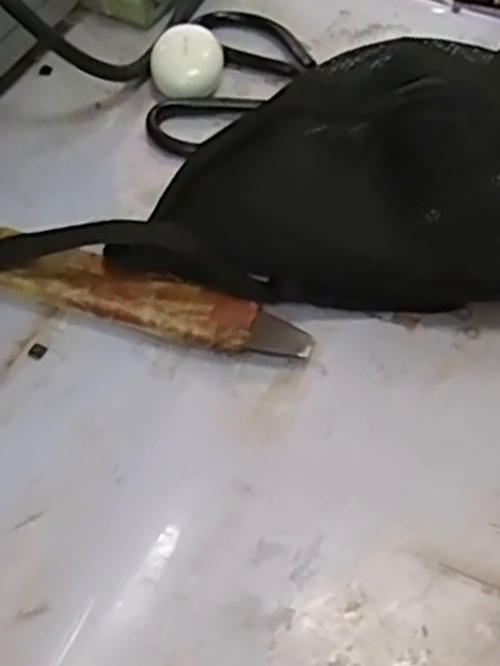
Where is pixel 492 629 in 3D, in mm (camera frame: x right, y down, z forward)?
(99, 122, 344)

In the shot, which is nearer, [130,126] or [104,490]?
[104,490]

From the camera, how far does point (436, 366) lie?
1.384 ft

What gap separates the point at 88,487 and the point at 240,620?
3.61 inches

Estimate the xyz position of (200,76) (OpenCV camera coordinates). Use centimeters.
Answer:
(-3.3, -17.1, 54.3)

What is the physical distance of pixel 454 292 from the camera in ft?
1.393

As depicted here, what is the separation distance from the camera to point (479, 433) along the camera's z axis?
0.399m

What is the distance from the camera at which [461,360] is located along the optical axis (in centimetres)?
42.3

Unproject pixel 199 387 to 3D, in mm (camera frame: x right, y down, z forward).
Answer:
(-26, 28, 412)

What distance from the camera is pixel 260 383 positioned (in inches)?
16.25

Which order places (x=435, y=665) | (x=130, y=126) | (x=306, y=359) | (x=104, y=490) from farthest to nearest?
(x=130, y=126) > (x=306, y=359) > (x=104, y=490) > (x=435, y=665)

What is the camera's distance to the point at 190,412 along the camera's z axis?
40.2 centimetres

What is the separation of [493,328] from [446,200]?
7.1cm

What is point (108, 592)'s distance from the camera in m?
0.347

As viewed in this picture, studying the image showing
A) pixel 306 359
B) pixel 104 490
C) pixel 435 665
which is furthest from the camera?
pixel 306 359

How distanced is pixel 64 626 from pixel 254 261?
0.209 m

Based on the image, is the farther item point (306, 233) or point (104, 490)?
point (306, 233)

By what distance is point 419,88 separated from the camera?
1.338ft

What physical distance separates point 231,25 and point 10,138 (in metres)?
0.177

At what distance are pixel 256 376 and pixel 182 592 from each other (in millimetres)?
116

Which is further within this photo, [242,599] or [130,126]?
[130,126]

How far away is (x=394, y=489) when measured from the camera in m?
0.379

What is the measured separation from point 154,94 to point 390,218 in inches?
8.14
